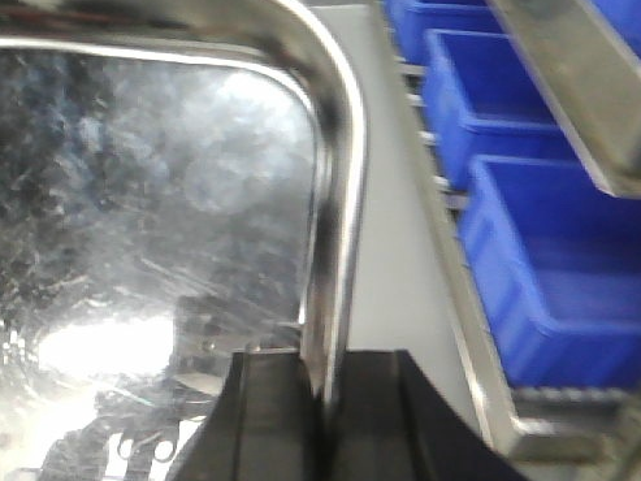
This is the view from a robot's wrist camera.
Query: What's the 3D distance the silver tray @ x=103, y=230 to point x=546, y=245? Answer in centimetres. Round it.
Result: 98
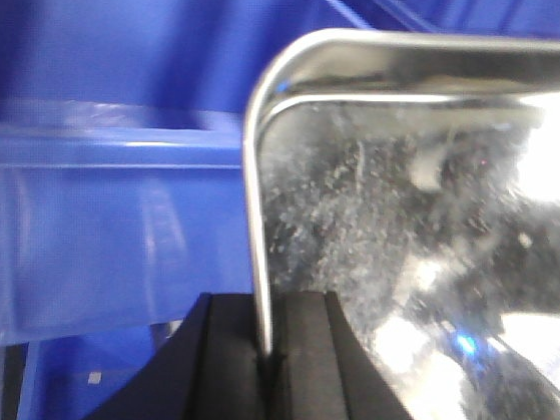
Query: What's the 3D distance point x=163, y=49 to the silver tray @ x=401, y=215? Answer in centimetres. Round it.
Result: 46
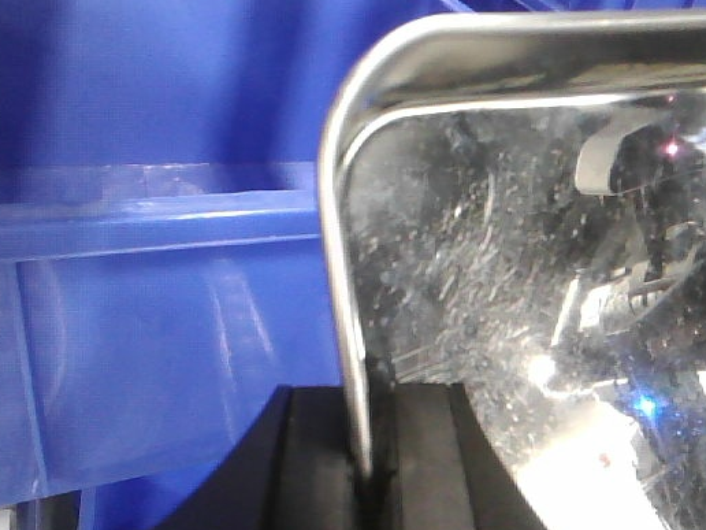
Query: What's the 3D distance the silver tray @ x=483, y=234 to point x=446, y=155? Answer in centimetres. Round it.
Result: 2
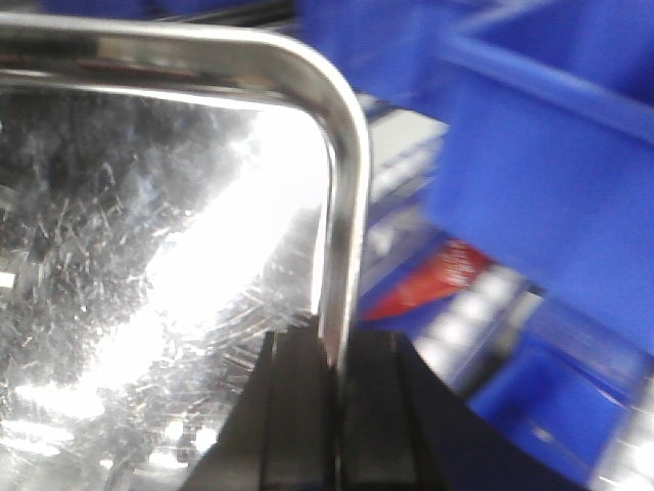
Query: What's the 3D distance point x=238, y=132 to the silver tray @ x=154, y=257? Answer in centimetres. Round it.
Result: 4
